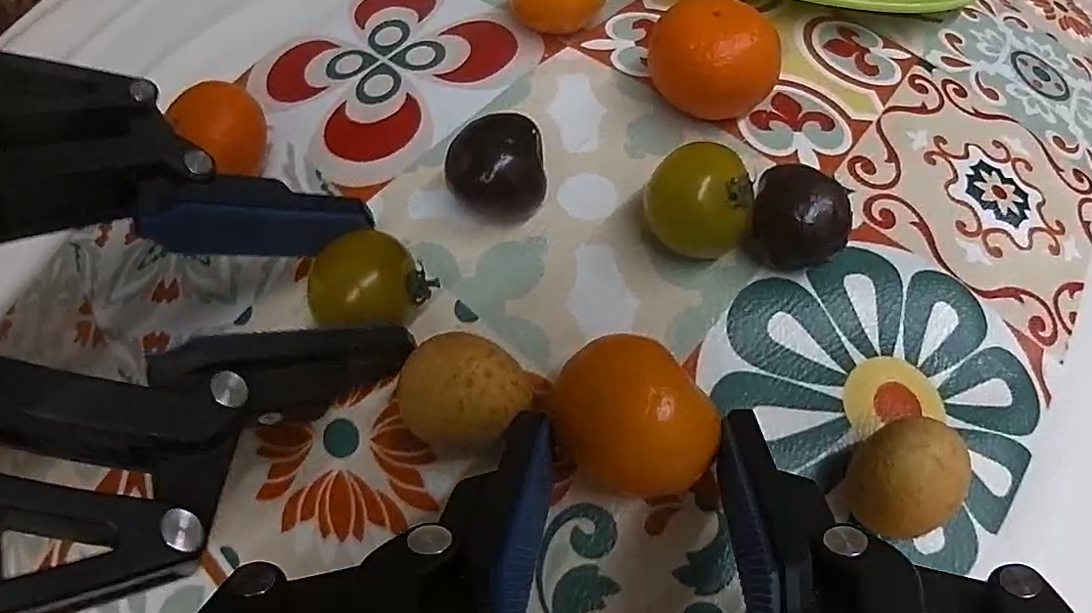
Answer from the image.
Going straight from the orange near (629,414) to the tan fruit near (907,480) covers 6 centimeters.
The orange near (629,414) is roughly 3 centimeters across.
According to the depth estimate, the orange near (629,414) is 11 centimeters from the camera.
